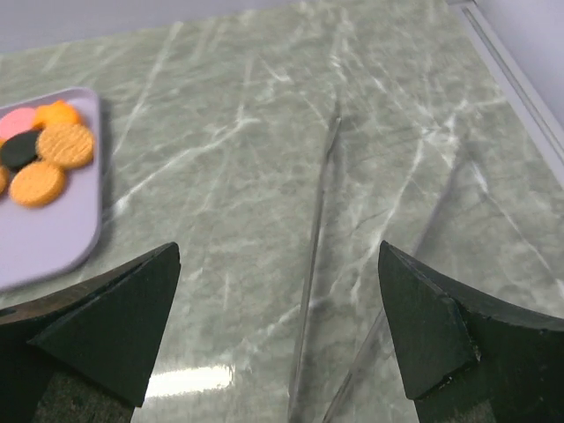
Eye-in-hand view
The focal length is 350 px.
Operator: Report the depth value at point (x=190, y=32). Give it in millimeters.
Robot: 430 mm
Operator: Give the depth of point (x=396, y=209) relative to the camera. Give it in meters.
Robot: 0.279 m
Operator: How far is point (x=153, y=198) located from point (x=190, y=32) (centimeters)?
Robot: 24.4 cm
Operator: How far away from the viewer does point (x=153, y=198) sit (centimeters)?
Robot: 30.9 cm
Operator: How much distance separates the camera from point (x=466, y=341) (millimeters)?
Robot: 73 mm
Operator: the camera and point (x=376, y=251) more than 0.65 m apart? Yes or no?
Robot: No
